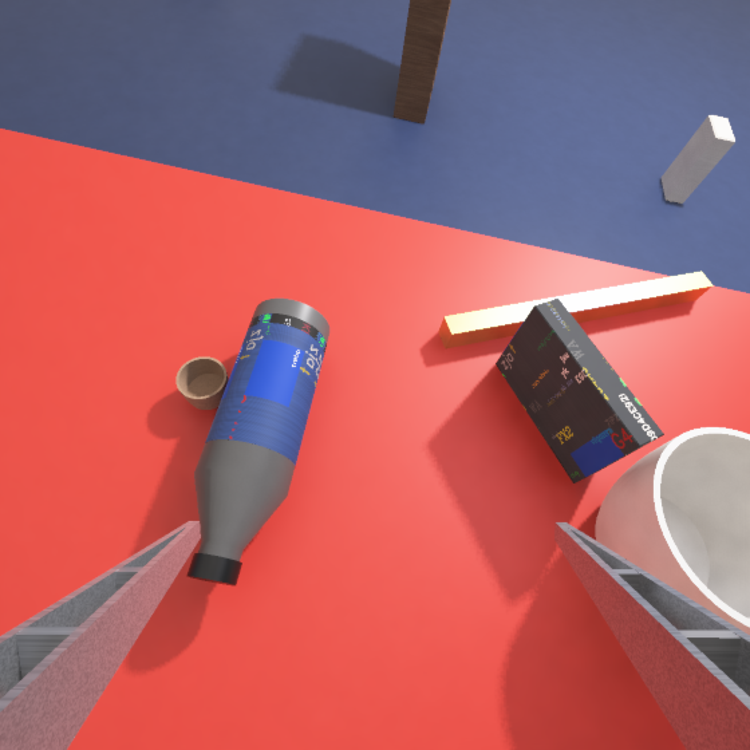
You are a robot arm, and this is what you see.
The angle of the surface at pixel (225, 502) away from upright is 64 deg.
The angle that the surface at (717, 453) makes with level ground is 87 deg.
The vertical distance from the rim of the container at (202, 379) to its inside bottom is 2.1 cm.
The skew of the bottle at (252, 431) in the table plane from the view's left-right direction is 81 deg.
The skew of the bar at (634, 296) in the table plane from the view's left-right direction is 16 deg.
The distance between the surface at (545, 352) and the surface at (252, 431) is 22.1 cm.
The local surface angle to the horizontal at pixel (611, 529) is 80 deg.
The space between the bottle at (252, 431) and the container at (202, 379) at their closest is 0.6 cm.
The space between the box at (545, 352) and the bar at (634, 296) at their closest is 2.2 cm.
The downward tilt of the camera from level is 60 deg.
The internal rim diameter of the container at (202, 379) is 3.3 cm.
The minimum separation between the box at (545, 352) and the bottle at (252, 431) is 15.1 cm.
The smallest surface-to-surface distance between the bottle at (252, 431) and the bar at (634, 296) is 10.4 cm.
